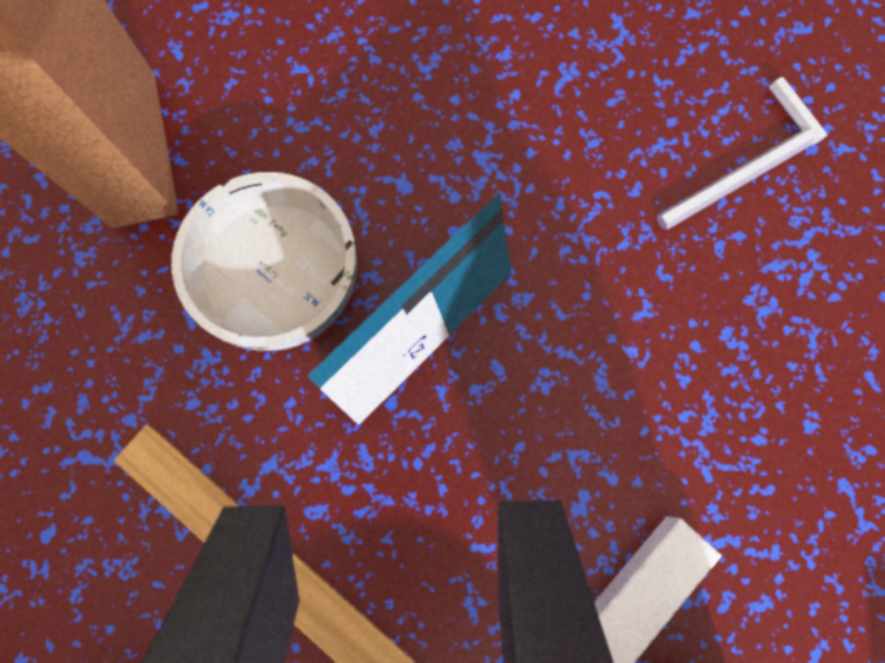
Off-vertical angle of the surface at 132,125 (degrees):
0 degrees
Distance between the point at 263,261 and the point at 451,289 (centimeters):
8 centimeters
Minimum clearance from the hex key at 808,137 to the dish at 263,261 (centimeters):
12 centimeters
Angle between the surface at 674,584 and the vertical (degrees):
90 degrees
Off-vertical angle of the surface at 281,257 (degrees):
90 degrees
